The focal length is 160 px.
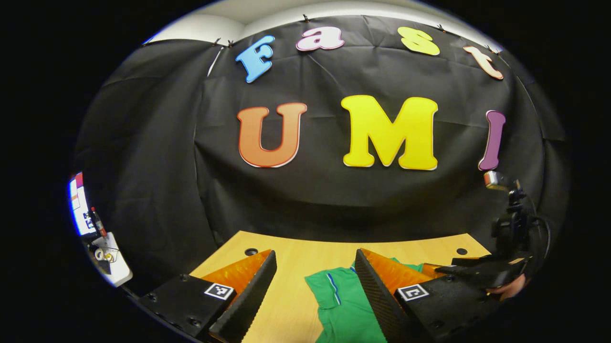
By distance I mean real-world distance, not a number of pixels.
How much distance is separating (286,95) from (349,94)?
0.842ft

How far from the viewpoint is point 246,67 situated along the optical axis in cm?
56.2

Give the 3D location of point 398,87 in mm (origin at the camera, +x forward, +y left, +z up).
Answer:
(416, -363, 380)

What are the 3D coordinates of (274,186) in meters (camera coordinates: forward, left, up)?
(0.618, 0.124, -0.059)

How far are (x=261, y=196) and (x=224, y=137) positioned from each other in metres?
0.355

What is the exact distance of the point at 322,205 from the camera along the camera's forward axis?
1.975 ft

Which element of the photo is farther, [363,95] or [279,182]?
[279,182]

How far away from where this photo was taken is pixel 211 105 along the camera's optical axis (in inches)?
23.67

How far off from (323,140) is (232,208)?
56.9 cm

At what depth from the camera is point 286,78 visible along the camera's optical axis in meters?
0.538

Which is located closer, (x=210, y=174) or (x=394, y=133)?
(x=394, y=133)

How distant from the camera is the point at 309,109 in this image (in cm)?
53.2

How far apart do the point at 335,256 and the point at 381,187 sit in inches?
13.57

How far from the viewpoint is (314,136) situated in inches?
21.58

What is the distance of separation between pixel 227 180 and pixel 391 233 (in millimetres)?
813

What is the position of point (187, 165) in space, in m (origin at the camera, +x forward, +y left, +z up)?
(0.614, 0.597, 0.049)

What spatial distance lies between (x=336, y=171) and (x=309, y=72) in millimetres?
484

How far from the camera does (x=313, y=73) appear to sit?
19.67 inches

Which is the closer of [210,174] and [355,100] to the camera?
[355,100]

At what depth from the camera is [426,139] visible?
0.439m

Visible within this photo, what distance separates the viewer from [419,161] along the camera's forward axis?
47.2 centimetres
